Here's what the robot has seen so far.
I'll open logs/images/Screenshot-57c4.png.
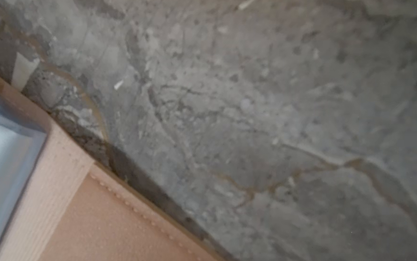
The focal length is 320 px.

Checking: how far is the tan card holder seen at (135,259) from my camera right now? roughly 8.5 cm
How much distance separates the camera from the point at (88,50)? roughly 9.7 cm
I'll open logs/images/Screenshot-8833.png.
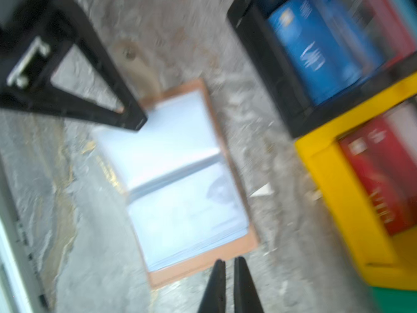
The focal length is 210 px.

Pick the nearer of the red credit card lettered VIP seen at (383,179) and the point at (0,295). the red credit card lettered VIP seen at (383,179)
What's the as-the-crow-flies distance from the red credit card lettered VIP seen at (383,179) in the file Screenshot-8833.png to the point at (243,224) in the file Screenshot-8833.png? roughly 13.3 cm
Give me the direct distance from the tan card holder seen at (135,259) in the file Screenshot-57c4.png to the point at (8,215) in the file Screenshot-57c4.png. roughly 4.5 cm
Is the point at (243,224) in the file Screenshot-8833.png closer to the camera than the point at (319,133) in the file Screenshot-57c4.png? nope
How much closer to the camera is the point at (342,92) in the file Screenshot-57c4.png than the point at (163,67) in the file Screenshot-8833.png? 13.7 cm
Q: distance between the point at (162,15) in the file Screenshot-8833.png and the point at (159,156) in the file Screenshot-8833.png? roughly 14.2 cm
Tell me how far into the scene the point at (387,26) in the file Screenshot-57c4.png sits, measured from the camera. roughly 8.3 cm
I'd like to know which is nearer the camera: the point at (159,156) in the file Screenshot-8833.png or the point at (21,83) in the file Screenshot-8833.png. the point at (21,83) in the file Screenshot-8833.png
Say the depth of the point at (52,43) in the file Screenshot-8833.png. roughly 11.7 cm
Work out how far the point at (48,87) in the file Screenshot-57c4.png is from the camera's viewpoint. roughly 9.9 cm
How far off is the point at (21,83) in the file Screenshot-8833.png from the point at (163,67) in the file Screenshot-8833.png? roughly 12.4 cm
